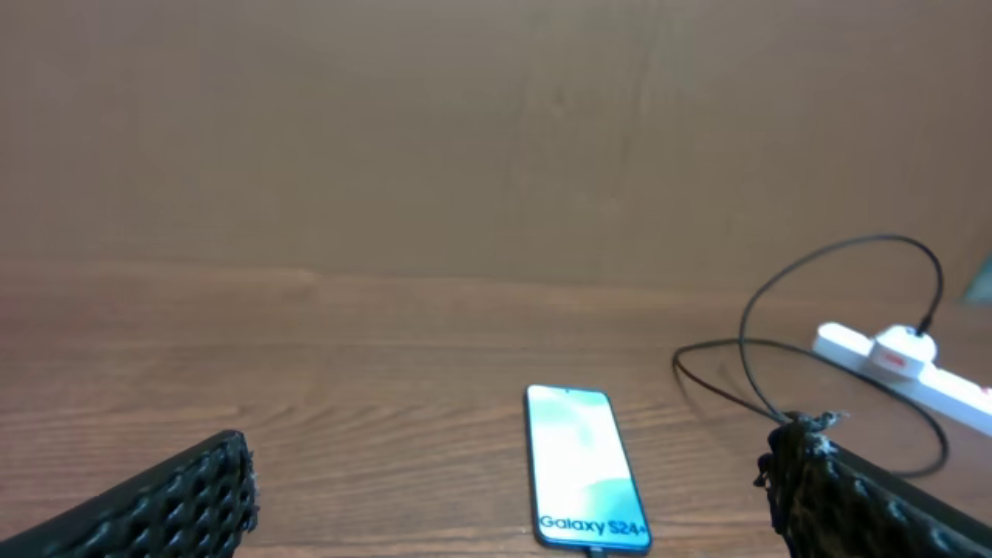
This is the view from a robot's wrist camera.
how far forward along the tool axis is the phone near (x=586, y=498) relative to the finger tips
17.4 cm.
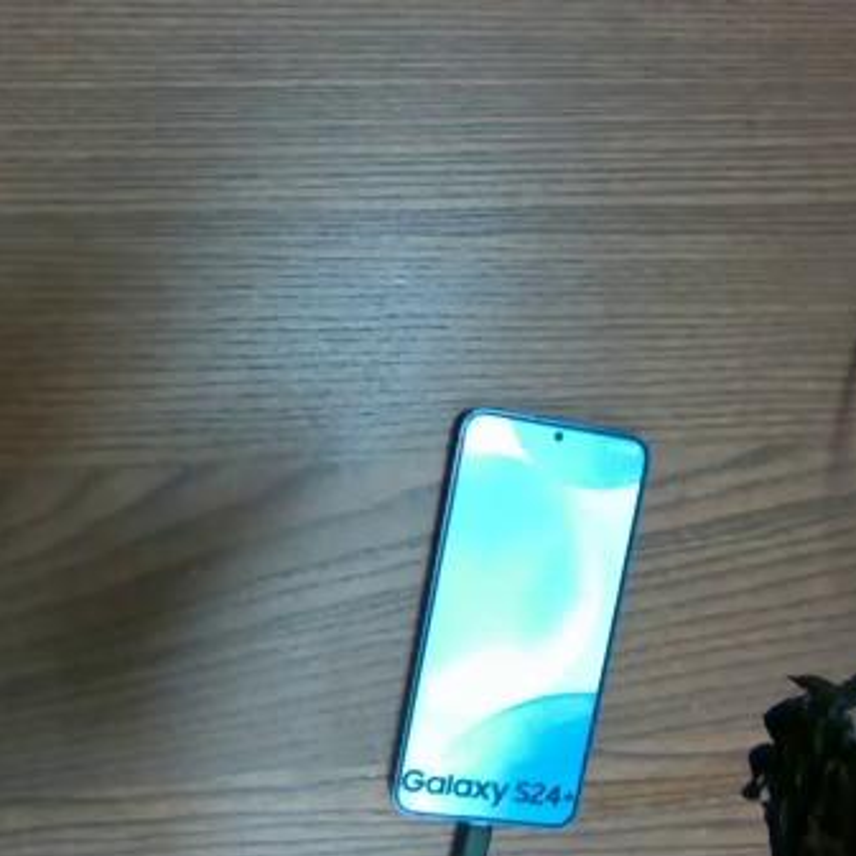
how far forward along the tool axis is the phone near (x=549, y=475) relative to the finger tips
20.5 cm.
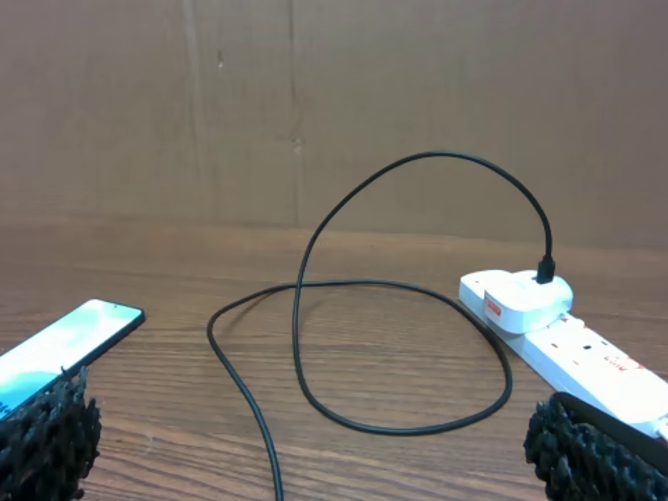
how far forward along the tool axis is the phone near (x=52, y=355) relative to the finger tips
24.4 cm.
